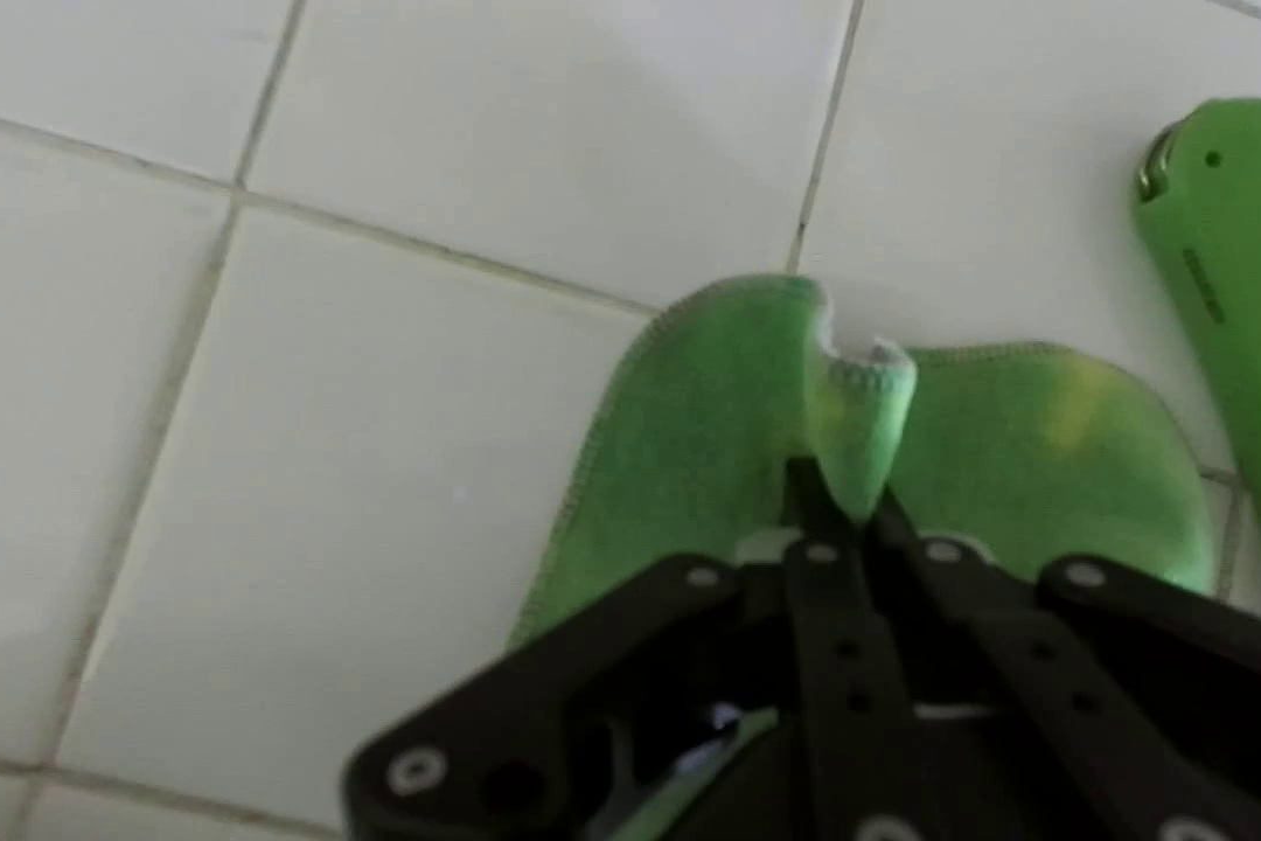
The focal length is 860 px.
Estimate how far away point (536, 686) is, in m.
0.097
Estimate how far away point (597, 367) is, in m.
0.175
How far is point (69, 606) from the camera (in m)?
0.157
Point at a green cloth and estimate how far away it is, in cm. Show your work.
Position in the image: (1023, 445)
Opposite edges: (577, 464), (1171, 419)
Span in the image = √((1171 − 577)² + (464 − 419)²) = 596 px
True span ≈ 12.4 cm
Distance = focal length × true span / span in the image = 860 × 12.4 / 596 = 17.9 cm
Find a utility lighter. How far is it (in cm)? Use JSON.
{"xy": [1246, 220], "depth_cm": 18.0}
